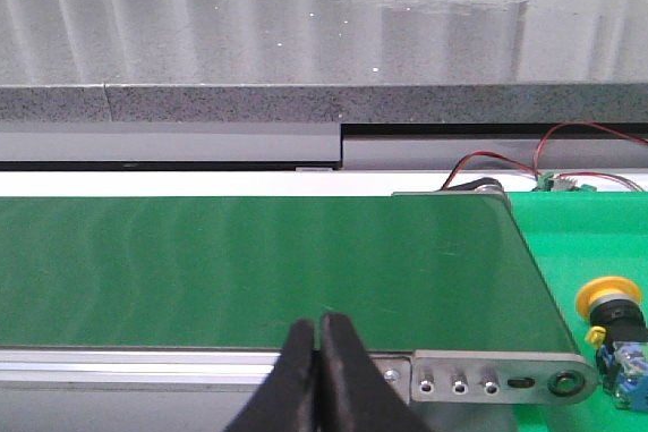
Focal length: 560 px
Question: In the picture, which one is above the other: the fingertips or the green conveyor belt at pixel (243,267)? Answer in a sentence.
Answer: In the picture, the green conveyor belt at pixel (243,267) is above the fingertips.

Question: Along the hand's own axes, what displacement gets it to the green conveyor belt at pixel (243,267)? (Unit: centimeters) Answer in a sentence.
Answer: In the gripper frame, the offset from the fingertips to the green conveyor belt at pixel (243,267) is 4.7 cm to the left, 7.3 cm down and 18.9 cm forward.

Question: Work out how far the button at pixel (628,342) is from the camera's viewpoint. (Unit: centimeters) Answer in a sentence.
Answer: The button at pixel (628,342) is at a depth of 31.1 cm.

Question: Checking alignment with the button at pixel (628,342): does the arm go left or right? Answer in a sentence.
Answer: To reach the button at pixel (628,342), the hand has to go right.

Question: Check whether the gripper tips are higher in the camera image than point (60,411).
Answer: Yes.

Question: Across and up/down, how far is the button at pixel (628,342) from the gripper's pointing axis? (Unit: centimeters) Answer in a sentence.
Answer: In the gripper's frame, pointing the fingers straight at the button at pixel (628,342) calls for a shift of 16.8 cm to the right and 10.8 cm down.

